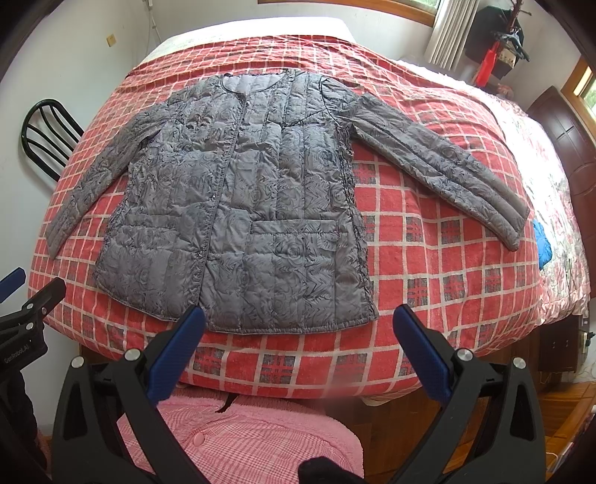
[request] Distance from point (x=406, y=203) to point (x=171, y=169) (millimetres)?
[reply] It's about 403 mm.
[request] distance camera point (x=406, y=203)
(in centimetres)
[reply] The depth is 34.3 cm.
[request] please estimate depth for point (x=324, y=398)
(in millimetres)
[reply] It's roughly 258 mm from the lens.
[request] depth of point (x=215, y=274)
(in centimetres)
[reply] Depth: 28.0 cm.
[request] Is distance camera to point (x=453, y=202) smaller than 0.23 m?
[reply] No.
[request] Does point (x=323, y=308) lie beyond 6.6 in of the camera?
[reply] Yes.
